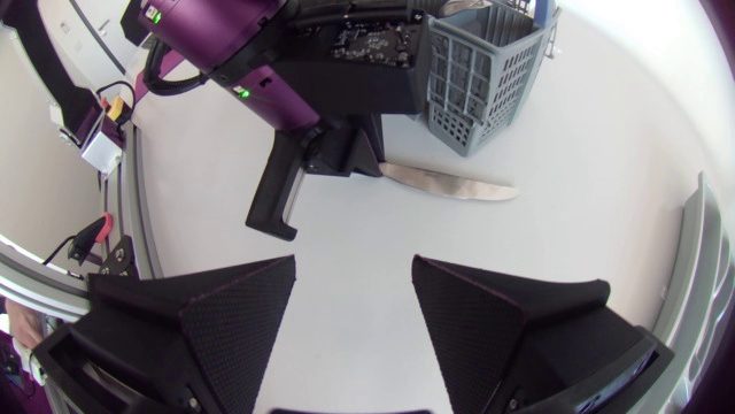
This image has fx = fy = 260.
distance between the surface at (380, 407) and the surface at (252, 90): 21.6 centimetres
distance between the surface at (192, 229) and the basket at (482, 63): 29.6 centimetres
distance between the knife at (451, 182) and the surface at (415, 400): 17.7 centimetres
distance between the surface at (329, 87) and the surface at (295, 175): 5.5 centimetres
